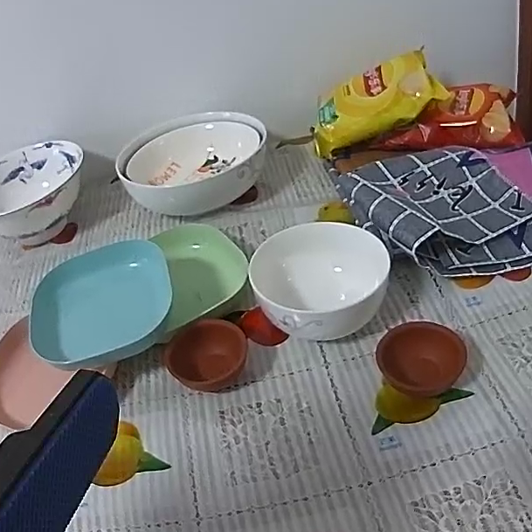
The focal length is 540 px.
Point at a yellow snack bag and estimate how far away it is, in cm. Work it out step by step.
Pixel: (382, 99)
Edge pixels: (314, 134), (430, 74)
Size in pixels = √((430 − 314)² + (134 − 74)²) = 131 px
True size ≈ 16.7 cm
Depth = focal length × true size ÷ size in pixels = 540 × 16.7 ÷ 131 = 68.8 cm
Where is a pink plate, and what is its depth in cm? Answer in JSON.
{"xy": [13, 386], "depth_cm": 42.8}
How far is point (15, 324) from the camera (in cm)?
46.2
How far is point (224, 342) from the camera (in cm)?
45.3
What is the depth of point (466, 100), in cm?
69.0
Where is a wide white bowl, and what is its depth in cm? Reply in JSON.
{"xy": [188, 154], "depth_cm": 72.0}
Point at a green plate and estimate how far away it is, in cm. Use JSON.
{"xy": [207, 268], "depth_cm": 55.5}
